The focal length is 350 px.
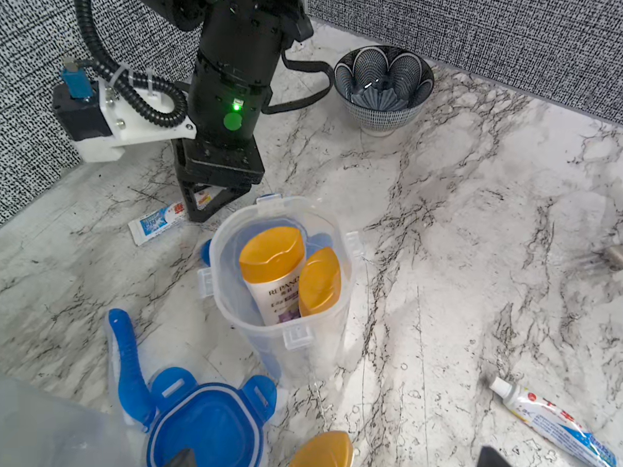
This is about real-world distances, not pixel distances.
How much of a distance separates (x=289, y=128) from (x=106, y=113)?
214 mm

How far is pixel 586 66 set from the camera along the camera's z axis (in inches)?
18.71

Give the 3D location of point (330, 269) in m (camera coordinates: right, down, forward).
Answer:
(0.012, 0.020, 0.197)

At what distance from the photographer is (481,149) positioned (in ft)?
1.35

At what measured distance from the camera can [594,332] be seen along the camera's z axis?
0.29 m

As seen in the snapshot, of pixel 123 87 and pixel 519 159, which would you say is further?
pixel 519 159

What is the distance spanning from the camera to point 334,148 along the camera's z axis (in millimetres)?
422

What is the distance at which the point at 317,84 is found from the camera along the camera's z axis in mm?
490

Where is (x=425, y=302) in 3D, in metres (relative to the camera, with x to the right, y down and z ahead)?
(0.106, 0.060, 0.310)

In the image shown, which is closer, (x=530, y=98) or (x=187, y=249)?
(x=187, y=249)

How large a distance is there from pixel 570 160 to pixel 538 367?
0.819 feet

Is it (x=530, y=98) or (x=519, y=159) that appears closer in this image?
(x=519, y=159)

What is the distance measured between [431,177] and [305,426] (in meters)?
0.28

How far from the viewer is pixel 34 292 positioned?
0.34m

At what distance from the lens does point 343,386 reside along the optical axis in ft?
0.89

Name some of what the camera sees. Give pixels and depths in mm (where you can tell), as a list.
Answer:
- blue clip lid [208,435]: 256 mm
- clear jar [220,252]
- patterned bowl [382,87]: 445 mm
- folding toothbrush [128,360]: 281 mm

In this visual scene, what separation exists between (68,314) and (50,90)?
24.5 cm

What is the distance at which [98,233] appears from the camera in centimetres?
37.0
